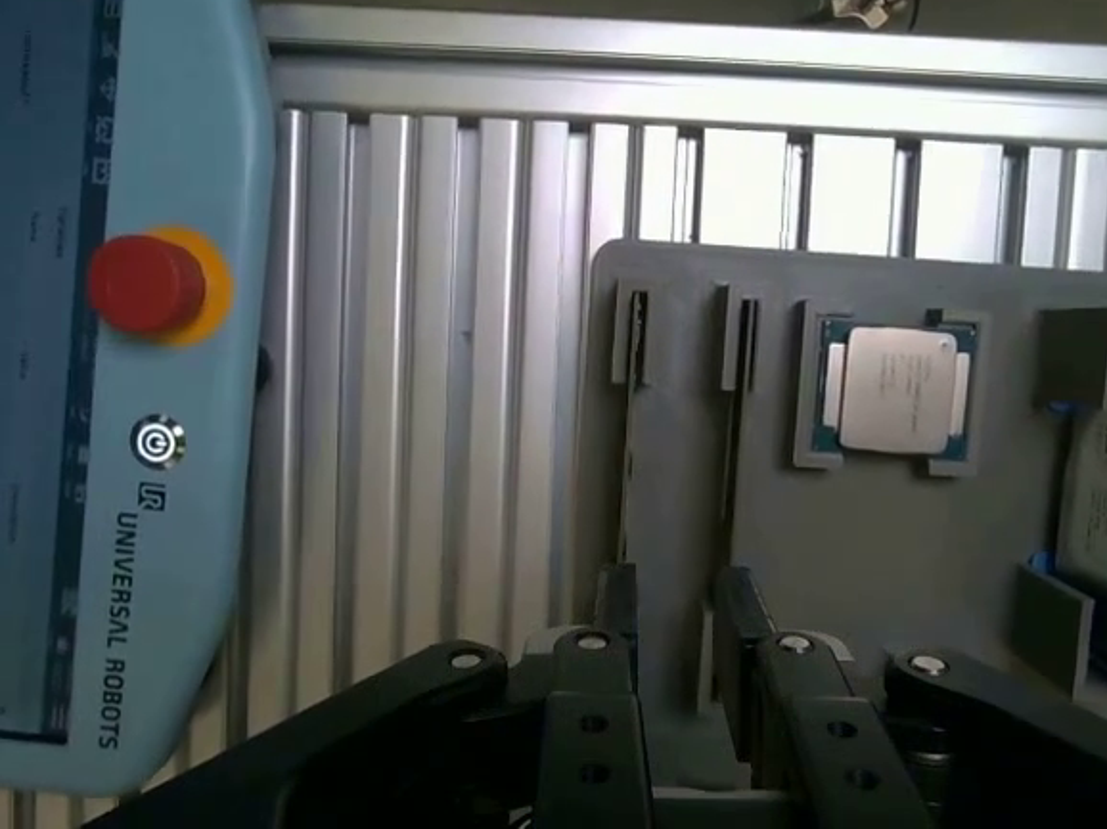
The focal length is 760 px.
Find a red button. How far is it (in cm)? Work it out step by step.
Position in the image: (146, 282)
Edges: (146, 236), (146, 336)
Span in the image = 336 - 236 = 100 px
Physical span ≈ 2.8 cm
Distance = focal length × physical span / span in the image = 760 × 2.8 / 100 = 21.3 cm
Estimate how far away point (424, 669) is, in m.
0.10
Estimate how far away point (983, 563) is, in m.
0.27
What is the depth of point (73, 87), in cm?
23.3
